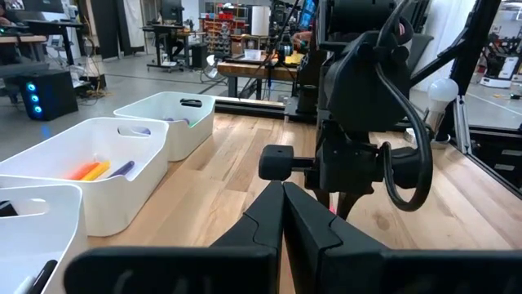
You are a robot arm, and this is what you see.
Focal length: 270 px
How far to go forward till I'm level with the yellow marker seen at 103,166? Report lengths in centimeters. 30.5 cm
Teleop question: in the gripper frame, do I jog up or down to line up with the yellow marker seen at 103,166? down
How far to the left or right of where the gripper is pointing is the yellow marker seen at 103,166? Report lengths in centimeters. 27.7 cm to the left
